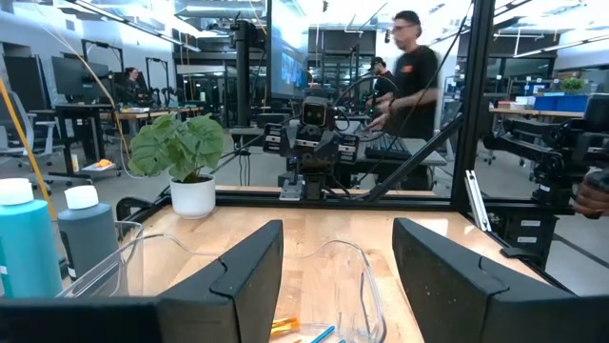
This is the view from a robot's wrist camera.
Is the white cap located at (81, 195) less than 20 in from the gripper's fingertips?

yes

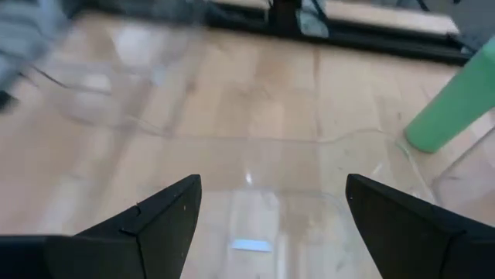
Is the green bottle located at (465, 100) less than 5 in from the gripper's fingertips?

no

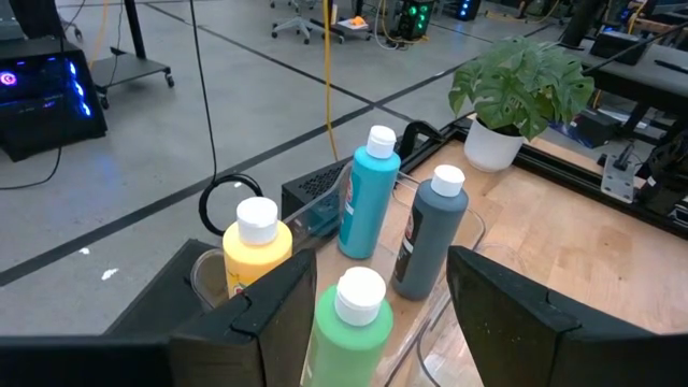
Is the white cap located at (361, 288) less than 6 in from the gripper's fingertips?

yes

